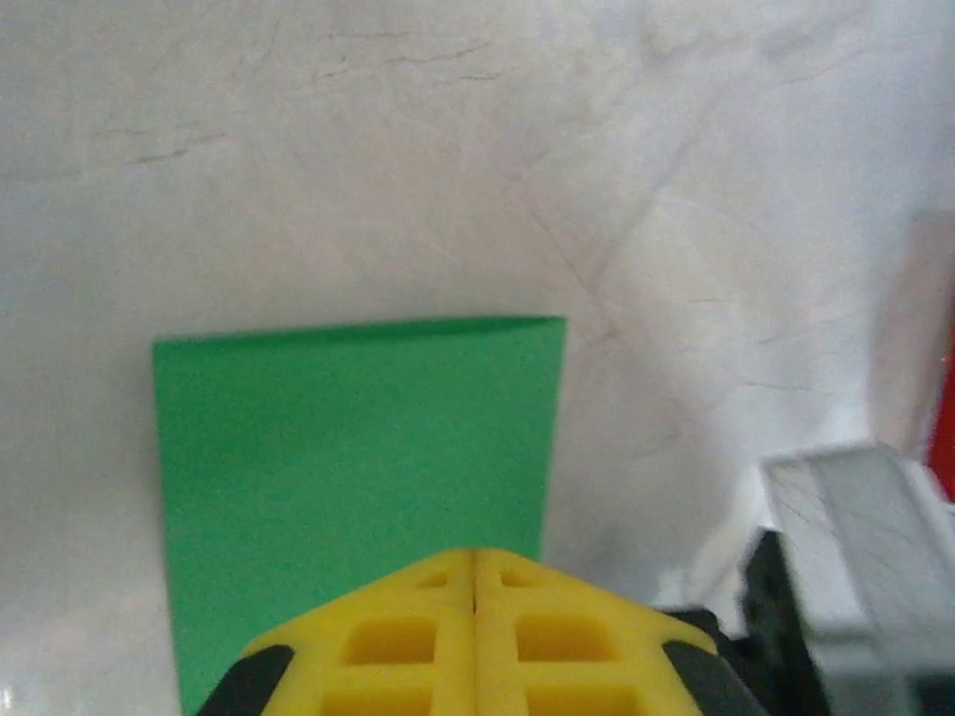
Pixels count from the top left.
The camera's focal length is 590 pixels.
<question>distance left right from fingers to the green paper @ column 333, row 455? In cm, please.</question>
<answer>Left by 3.0 centimeters.</answer>
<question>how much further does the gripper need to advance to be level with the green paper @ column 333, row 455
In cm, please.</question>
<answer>Roughly 3.7 centimeters.</answer>
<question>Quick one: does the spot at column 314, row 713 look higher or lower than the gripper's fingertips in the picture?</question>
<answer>Lower.</answer>
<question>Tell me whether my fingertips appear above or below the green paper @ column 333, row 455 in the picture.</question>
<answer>Below.</answer>
